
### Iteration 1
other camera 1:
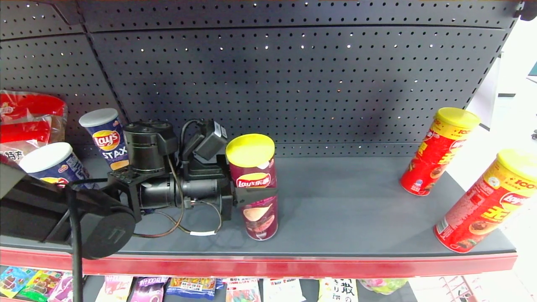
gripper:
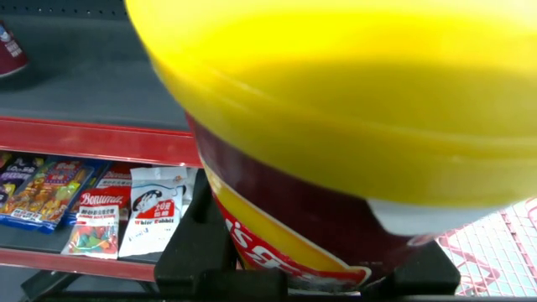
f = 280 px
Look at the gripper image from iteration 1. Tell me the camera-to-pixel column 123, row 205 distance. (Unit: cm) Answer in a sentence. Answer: From the lens, pixel column 123, row 205 is about 66.0 centimeters away.
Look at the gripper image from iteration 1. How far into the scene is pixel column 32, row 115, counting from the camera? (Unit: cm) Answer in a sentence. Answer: The estimated depth of pixel column 32, row 115 from the camera is 31.6 centimeters.

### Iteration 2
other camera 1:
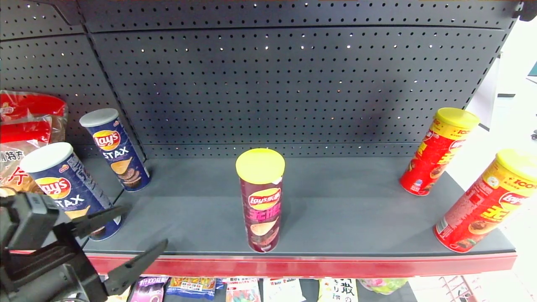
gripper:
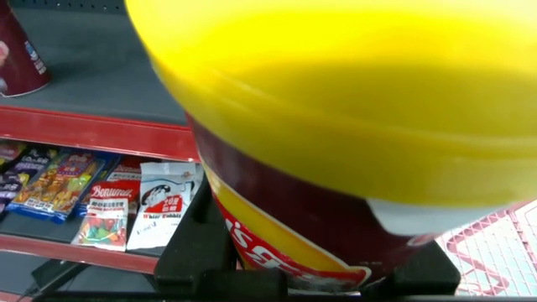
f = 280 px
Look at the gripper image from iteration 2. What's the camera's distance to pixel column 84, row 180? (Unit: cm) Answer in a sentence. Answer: Seen from the camera, pixel column 84, row 180 lies at a depth of 71.7 centimeters.
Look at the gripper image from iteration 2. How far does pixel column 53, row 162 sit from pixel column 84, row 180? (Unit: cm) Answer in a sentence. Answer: Pixel column 84, row 180 and pixel column 53, row 162 sit about 12.5 centimeters from each other.
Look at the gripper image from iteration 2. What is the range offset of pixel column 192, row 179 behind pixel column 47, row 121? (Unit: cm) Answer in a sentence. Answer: Relative to pixel column 47, row 121, pixel column 192, row 179 is further back by 38.3 centimeters.
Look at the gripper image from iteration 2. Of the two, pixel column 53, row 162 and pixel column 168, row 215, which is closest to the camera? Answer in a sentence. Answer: Of pixel column 168, row 215 and pixel column 53, row 162, the one nearer the lens is pixel column 168, row 215.
